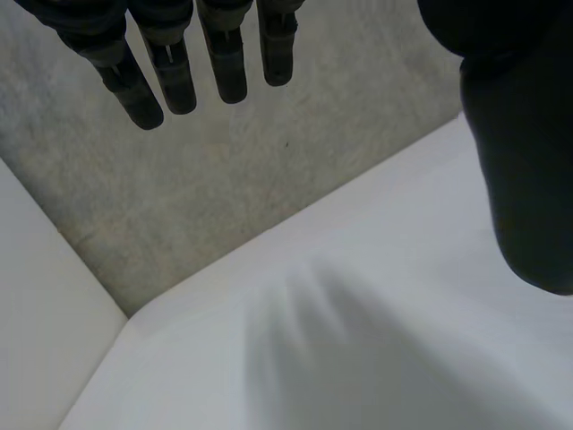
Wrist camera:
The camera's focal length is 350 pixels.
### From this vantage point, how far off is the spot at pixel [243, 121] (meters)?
0.520 metres

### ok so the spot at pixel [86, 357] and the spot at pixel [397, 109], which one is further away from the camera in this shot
The spot at pixel [397, 109]

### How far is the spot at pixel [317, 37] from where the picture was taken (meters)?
0.506 metres

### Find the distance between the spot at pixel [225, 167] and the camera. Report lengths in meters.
0.531 metres

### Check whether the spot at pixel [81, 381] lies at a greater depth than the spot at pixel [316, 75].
No

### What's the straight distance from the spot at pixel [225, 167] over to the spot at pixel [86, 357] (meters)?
0.307 metres

